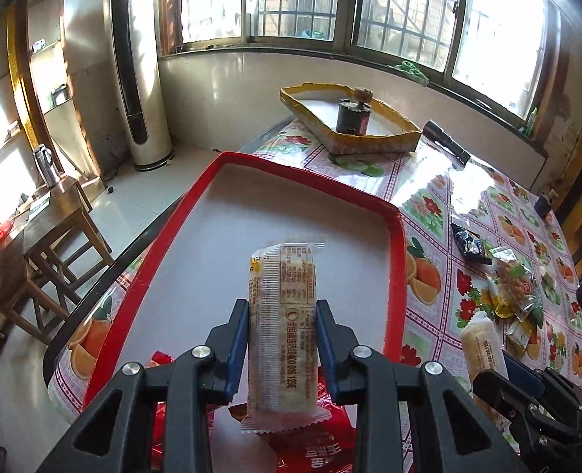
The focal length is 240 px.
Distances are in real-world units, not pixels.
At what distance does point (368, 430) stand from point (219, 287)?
0.525 ft

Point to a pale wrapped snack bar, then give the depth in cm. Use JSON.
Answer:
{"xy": [283, 331], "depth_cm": 10.2}

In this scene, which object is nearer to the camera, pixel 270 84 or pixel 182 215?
pixel 182 215

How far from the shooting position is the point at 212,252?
7.82 inches

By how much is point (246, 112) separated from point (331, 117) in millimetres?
1235

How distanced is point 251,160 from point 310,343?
19.6 cm

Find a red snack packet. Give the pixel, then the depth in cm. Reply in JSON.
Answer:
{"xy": [316, 445], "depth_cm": 10.6}

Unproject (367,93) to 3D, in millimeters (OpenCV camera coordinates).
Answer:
(129, -239, 340)

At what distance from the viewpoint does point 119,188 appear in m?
1.486

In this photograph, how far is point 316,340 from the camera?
102mm

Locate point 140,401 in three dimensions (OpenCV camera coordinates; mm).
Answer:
(-45, 49, 49)

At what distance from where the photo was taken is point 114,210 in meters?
1.331

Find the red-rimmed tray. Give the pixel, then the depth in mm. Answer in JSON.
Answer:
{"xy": [397, 229], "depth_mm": 229}

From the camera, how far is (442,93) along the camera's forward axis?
892mm

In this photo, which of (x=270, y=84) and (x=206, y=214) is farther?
(x=270, y=84)

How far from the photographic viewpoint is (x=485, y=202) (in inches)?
15.44

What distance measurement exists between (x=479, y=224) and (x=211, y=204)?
430 millimetres

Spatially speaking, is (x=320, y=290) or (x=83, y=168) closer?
(x=320, y=290)

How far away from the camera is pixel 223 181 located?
9.39 inches

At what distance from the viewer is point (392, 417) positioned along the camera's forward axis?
4.6 cm
